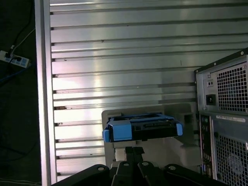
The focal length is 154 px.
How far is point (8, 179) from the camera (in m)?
1.164
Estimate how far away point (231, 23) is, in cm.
39.3
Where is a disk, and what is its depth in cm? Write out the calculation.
Location: (141, 130)
Edge pixels: (103, 130), (181, 123)
Span in pixels = sqrt((181 - 103)^2 + (130 - 123)^2) = 78 px
Real span ≈ 11.1 cm
Depth = focal length * real span / span in pixels = 154 * 11.1 / 78 = 21.9 cm
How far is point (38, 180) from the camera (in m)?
1.169
